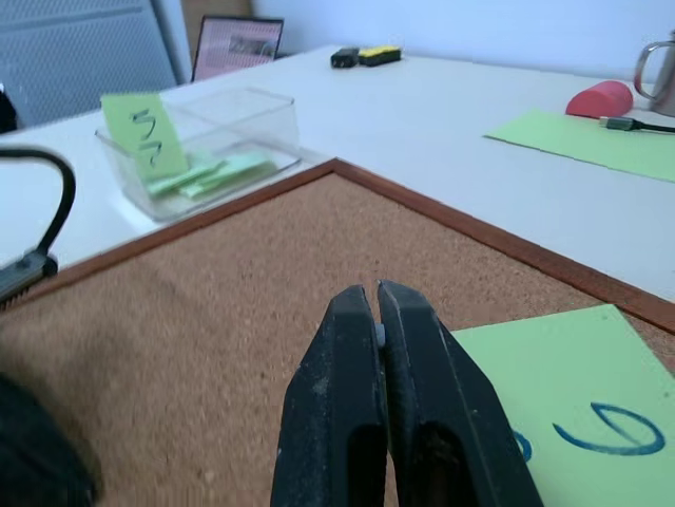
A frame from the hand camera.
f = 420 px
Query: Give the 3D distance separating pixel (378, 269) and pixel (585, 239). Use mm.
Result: 129 mm
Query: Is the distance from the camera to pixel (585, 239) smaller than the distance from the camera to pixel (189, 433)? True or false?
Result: false
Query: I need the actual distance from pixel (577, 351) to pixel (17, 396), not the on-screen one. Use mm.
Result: 218 mm
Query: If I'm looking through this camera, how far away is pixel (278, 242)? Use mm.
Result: 256 mm
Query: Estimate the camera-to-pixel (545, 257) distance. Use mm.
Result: 220 mm
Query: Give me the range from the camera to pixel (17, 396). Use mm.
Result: 148 mm
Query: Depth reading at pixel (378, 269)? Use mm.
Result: 226 mm
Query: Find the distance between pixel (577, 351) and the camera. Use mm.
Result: 173 mm
